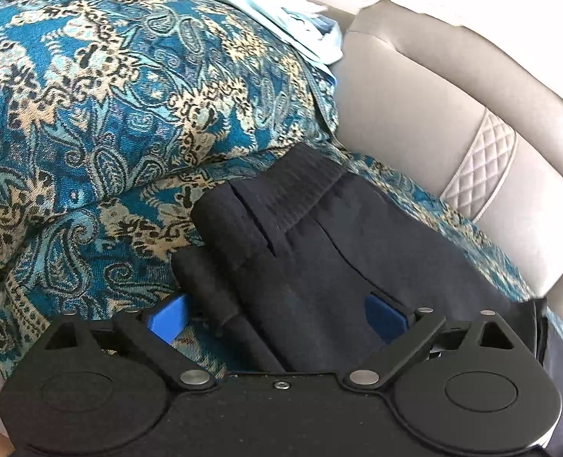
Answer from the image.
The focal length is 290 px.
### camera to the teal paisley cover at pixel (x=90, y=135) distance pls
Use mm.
158 mm or so.

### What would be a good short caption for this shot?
Gripper approaching dark clothing on patterned fabric

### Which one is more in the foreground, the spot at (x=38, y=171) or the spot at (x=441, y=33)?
That would be the spot at (x=38, y=171).

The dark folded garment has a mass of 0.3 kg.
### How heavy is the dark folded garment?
The dark folded garment has a mass of 0.3 kg.

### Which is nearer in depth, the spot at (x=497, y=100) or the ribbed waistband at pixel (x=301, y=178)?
The ribbed waistband at pixel (x=301, y=178) is closest.

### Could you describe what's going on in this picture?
A dark folded garment lies on patterned blue and cream fabric, with a padded, light grey-beige backrest or headboard behind it. A pale blue cloth sits near the top, and the black gripper with blue pads reaches in from the bottom edge.

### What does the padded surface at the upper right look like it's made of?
It looks like leather or faux leather with a quilted, stitched section.

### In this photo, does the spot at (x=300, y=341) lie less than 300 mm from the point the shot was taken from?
Yep

